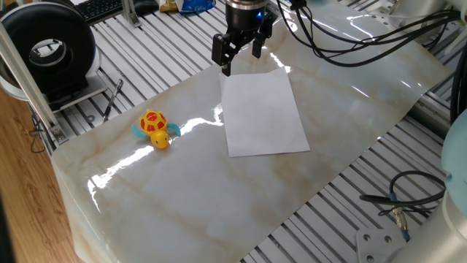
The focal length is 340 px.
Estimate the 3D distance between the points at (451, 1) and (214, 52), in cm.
41.0
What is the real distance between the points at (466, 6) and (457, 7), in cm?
1.7
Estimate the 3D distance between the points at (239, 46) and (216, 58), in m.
0.052
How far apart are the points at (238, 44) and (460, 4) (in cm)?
38.8
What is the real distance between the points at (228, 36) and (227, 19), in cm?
3.2
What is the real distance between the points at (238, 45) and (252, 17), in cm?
6.9
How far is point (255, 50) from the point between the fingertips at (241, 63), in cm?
4.6
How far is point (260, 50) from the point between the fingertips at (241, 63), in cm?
5.1
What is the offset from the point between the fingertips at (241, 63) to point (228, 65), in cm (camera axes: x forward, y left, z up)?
-4.9, 2.7, -1.3
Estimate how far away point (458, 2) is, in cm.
36.1
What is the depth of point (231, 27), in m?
0.645
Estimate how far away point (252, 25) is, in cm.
63.4
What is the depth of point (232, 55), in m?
0.686
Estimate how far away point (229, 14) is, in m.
0.631
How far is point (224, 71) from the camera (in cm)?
71.2
